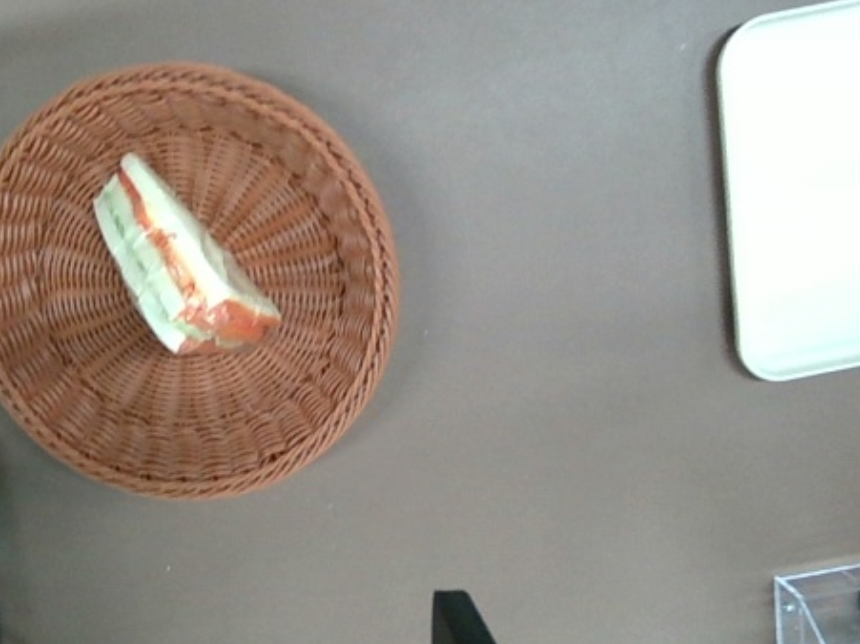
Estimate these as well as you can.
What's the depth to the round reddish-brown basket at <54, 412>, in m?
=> Approx. 0.522m
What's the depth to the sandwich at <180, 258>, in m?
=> Approx. 0.436m
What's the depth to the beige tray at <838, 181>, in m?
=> Approx. 0.538m
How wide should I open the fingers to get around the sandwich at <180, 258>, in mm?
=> Approx. 61mm
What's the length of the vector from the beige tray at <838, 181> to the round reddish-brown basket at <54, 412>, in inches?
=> Approx. 23.3in
